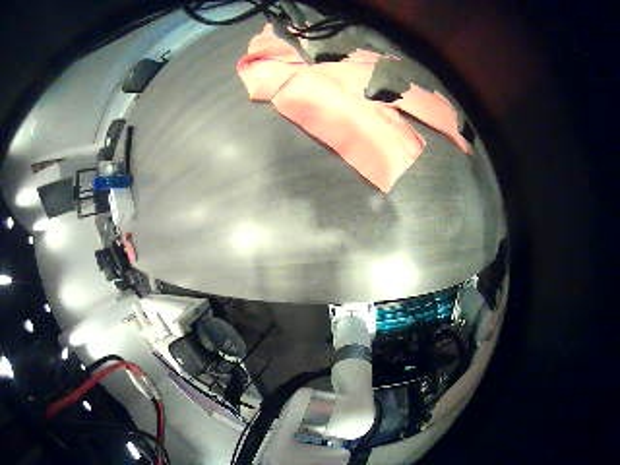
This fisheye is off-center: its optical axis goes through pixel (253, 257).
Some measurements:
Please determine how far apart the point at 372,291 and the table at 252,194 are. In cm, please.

33.0 cm

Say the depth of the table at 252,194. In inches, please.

12.0 in

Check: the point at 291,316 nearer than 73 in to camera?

yes

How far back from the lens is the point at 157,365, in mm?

2672 mm

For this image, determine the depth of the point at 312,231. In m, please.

0.269 m

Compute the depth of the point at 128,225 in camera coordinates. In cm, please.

75.6 cm

